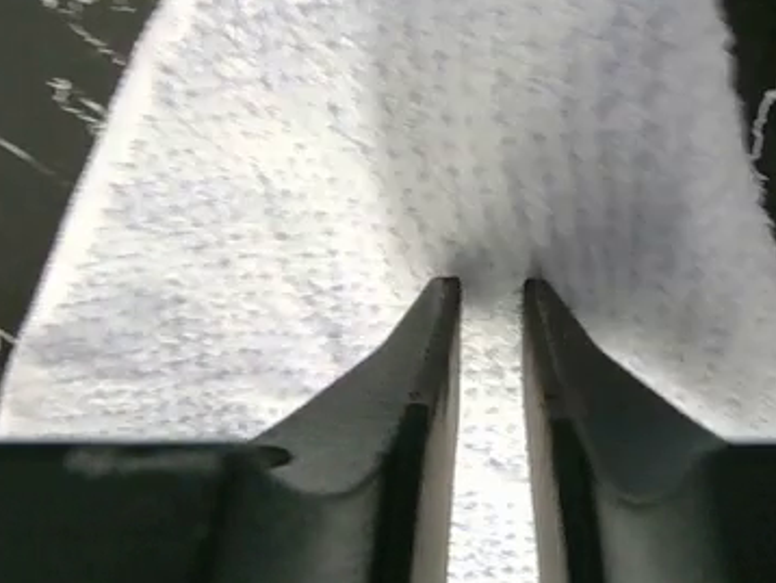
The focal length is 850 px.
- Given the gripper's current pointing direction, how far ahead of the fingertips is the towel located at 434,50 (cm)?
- Around 2.1 centimetres forward.
